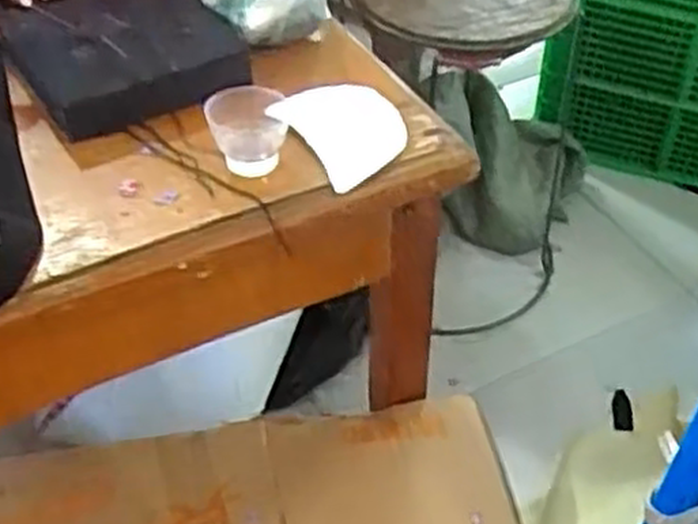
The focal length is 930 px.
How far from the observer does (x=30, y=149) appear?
686 mm

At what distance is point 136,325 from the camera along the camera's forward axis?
0.65 metres

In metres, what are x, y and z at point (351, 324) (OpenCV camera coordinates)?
(0.006, 0.081, 1.169)

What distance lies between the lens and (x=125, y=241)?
0.61 meters

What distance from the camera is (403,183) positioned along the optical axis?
67.3 cm

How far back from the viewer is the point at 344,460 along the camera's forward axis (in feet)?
2.63

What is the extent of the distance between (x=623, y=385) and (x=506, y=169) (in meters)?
0.37

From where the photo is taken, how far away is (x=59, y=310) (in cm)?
59.0

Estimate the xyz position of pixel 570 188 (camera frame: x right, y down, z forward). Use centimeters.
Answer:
(37.4, -12.0, 155.1)

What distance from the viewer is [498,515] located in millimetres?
769

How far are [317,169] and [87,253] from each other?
0.17 metres

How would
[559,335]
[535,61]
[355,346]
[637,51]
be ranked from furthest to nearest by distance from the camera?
[535,61], [637,51], [559,335], [355,346]

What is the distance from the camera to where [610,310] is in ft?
4.39

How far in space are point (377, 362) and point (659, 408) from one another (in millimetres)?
562

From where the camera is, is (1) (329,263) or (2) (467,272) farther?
(2) (467,272)

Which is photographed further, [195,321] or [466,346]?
[466,346]

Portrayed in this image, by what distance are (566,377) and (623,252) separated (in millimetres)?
302

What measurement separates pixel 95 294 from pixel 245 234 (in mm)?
103

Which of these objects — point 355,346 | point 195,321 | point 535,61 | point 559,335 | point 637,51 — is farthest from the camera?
point 535,61

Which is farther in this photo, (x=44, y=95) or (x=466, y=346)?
(x=466, y=346)

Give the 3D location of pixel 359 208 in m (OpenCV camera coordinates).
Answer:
(0.009, -0.036, 0.658)

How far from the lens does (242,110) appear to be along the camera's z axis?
694 mm

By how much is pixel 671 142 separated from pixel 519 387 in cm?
57.0
